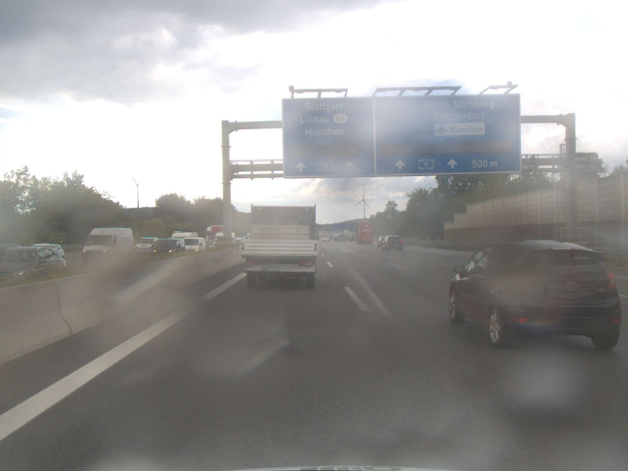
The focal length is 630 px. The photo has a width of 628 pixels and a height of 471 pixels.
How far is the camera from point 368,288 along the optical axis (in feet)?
62.4

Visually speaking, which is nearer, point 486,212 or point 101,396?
point 101,396

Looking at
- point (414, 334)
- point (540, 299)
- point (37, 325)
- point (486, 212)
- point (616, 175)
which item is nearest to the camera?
point (540, 299)

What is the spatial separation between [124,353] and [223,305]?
18.5 ft

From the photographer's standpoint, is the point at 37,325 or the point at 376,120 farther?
the point at 376,120

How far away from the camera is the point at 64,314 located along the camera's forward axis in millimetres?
9563

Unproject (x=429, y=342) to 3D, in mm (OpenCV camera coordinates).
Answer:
(1694, 1491, 9267)

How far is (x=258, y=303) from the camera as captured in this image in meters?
14.9

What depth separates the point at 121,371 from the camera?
7182mm

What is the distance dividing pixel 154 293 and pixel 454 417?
35.2 feet

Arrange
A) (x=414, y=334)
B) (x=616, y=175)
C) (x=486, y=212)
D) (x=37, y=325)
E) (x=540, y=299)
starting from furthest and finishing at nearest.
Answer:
1. (x=486, y=212)
2. (x=616, y=175)
3. (x=414, y=334)
4. (x=37, y=325)
5. (x=540, y=299)

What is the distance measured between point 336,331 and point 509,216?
205 feet

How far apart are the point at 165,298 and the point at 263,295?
245cm

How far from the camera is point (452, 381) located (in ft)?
22.4

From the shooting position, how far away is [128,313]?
40.2 ft

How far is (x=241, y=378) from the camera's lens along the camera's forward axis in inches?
271

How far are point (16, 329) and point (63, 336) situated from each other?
115 cm

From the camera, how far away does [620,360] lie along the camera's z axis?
7.49m

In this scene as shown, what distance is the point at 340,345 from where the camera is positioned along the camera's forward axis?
895 cm

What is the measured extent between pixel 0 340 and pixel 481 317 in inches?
259

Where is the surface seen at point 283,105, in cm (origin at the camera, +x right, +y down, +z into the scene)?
(-218, -888, 4533)

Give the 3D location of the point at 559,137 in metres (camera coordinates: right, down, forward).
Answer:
(17.31, -6.56, 44.55)

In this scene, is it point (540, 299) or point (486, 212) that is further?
point (486, 212)
